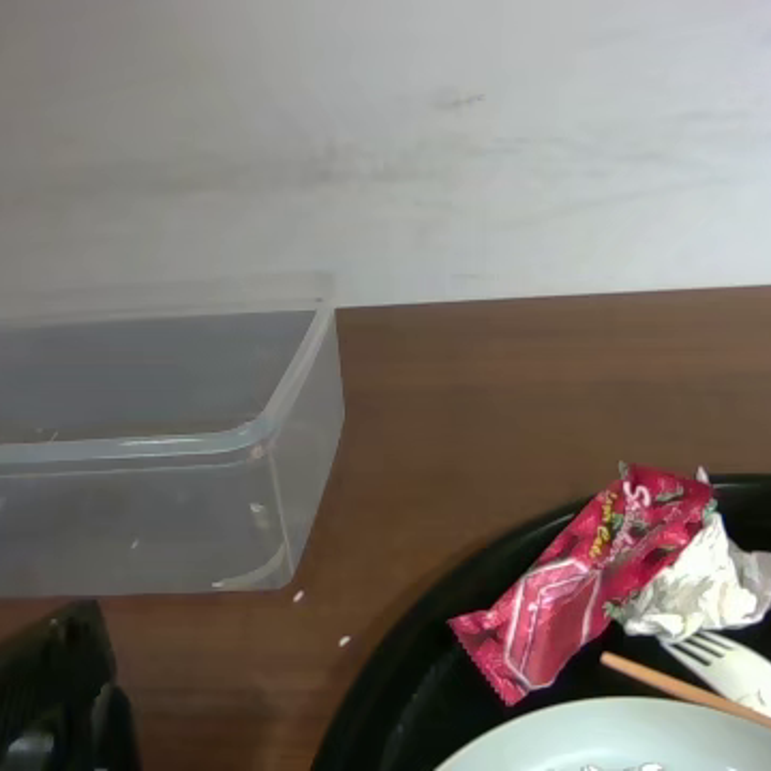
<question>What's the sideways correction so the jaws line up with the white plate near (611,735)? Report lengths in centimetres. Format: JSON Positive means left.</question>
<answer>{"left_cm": -5.6}</answer>
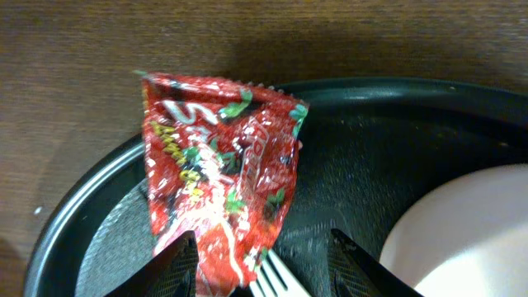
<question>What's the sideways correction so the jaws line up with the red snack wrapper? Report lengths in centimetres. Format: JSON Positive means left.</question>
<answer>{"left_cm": 1.4}</answer>
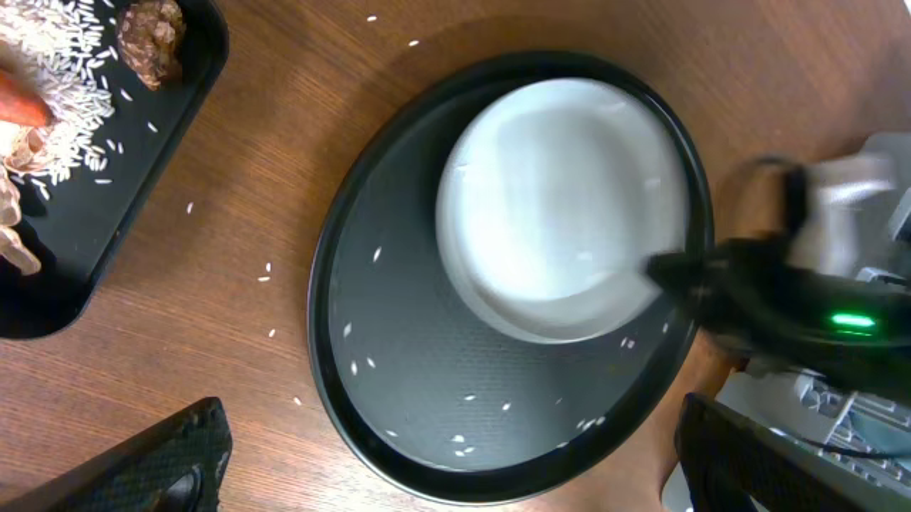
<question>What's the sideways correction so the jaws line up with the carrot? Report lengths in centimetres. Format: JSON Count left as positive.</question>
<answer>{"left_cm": 20.7}</answer>
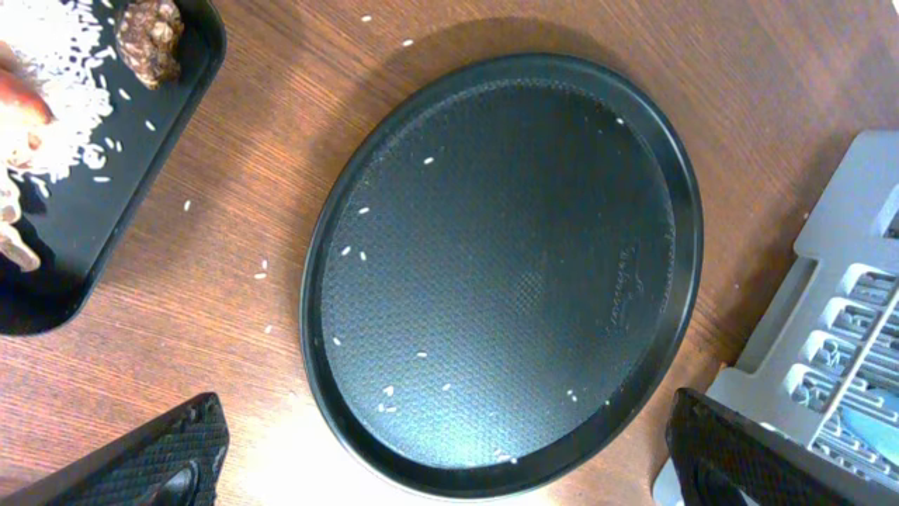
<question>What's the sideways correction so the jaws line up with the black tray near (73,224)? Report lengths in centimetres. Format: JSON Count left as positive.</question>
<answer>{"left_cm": 20.5}</answer>
